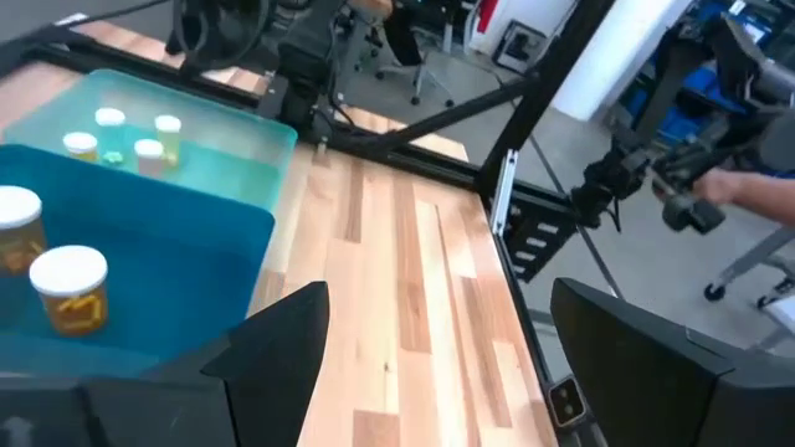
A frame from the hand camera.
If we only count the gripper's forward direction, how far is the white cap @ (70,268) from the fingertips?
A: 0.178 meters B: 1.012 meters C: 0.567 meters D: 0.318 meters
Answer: A
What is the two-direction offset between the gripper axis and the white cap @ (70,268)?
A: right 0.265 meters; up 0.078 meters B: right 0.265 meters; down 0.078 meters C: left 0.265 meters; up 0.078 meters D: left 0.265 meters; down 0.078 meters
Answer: D
